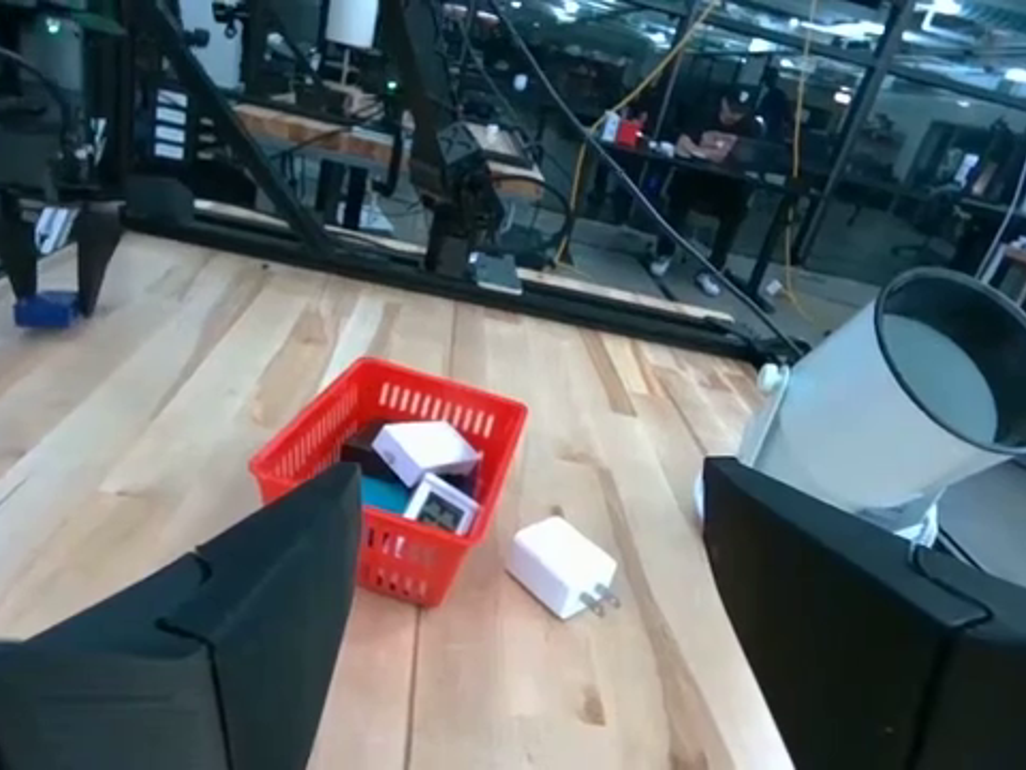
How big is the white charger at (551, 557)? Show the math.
Physical size ~ 5.9 cm
Edge pixels: (522, 531), (603, 604)
Size in pixels = sqrt((603 - 522)**2 + (604 - 531)**2) = 109 px
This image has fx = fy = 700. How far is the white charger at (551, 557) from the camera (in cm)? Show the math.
Depth = focal length * physical size / size in pixels = 700 * 5.9 / 109 = 37.9 cm
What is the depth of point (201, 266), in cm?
68.5
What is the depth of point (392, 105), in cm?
195.0
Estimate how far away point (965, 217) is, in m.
3.65
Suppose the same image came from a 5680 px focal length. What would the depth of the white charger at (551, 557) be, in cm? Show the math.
Depth = focal length * physical size / size in pixels = 5680 * 5.9 / 109 = 307.4 cm
